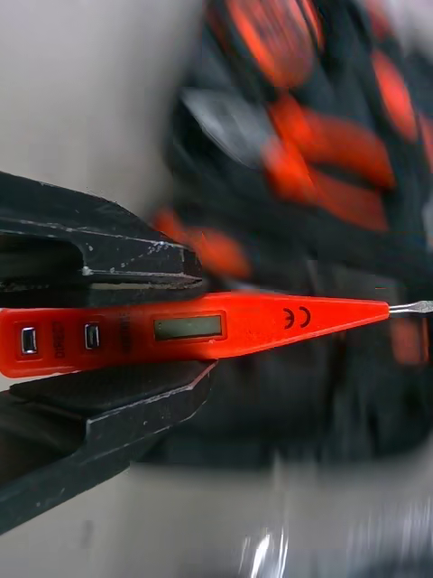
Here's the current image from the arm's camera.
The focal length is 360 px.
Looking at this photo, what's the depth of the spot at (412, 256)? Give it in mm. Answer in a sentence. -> In this image, the depth of the spot at (412, 256) is roughly 244 mm.
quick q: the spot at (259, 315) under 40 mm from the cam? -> No.
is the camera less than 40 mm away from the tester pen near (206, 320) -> No.
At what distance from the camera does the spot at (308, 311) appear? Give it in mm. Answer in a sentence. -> The picture puts the spot at (308, 311) at a depth of 101 mm.
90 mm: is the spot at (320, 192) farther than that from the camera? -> Yes.
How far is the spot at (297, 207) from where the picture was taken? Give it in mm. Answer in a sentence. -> The estimated depth of the spot at (297, 207) from the camera is 204 mm.
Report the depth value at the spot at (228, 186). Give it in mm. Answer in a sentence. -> The camera is separated from the spot at (228, 186) by 186 mm.
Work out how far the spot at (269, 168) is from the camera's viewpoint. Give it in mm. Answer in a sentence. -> Measured from the camera, the spot at (269, 168) is 195 mm away.
